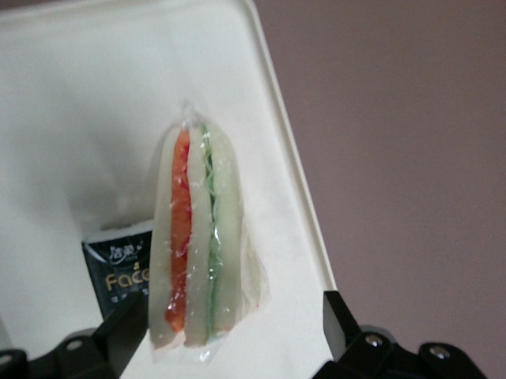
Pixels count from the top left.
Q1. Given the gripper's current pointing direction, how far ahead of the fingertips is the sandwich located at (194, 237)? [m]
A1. 0.037 m or so.

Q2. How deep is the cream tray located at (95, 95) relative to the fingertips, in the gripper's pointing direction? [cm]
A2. Approximately 8.2 cm.

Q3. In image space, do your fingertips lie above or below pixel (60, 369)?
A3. In the camera image, the fingertips are above pixel (60, 369).

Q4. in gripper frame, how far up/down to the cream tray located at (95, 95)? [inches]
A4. Shift 4.5 in up.

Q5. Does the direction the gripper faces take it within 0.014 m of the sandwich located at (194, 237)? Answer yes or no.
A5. no

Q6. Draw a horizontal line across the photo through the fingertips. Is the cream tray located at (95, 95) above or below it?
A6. In the photo, the cream tray located at (95, 95) is above the fingertips.

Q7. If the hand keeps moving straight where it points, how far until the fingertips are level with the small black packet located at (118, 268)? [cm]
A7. Around 5.2 cm forward.

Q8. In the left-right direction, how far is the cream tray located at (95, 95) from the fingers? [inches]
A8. Maybe 4.3 in left.

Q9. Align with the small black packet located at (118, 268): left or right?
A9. Left.

